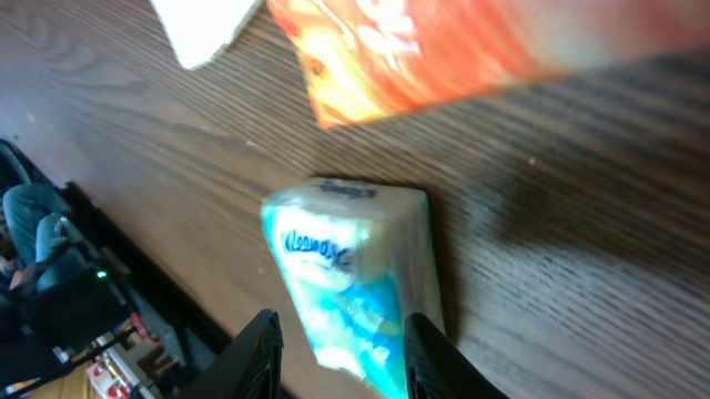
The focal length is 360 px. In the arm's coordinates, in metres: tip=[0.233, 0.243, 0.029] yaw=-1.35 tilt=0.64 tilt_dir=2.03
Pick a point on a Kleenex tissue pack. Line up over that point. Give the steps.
Kleenex tissue pack: at (346, 227)
Where the gripper would land: (373, 304)
Gap right in the image ≈ -0.012 m
Gap up in the image ≈ 0.020 m
Image right, in the arm's axes = (cos(yaw), sin(yaw)) = (cos(-1.35), sin(-1.35)) = (0.219, -0.976)
Image up, in the arm's axes = (-sin(yaw), cos(yaw)) = (0.976, 0.219)
Move = gap right × image right + gap up × image up = -0.012 × (0.219, -0.976) + 0.020 × (0.976, 0.219) = (0.017, 0.016) m
Goal = tip + move = (0.233, 0.243) + (0.017, 0.016) = (0.250, 0.259) m
Length of the move = √(0.017² + 0.016²) = 0.023 m
Lined up already (within 0.02 m)? 0.023 ≥ 0.02, so no
